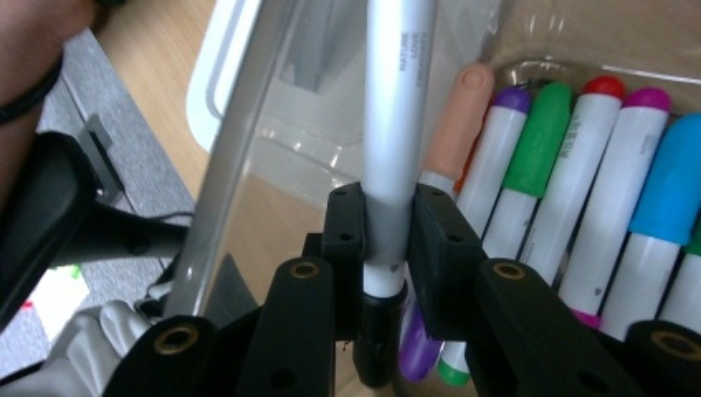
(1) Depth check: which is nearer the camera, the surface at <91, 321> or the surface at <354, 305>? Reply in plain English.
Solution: From the camera's viewpoint, the closer of the surface at <91, 321> and the surface at <354, 305> is the surface at <354, 305>.
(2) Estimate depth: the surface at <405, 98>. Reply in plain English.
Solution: Looking through the camera, the surface at <405, 98> is about 0.086 meters away.
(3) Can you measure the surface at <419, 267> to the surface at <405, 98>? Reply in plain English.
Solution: The distance separating the surface at <419, 267> and the surface at <405, 98> is roughly 0.042 meters.
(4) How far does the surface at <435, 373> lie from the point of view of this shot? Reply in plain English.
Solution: The depth of the surface at <435, 373> is 0.176 meters.
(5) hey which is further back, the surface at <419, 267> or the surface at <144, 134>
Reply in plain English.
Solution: Ranking the surface at <419, 267> and the surface at <144, 134> by depth, the farther comes out as the surface at <144, 134>.
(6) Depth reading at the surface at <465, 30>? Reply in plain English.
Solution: The distance from the camera to the surface at <465, 30> is 0.171 meters.
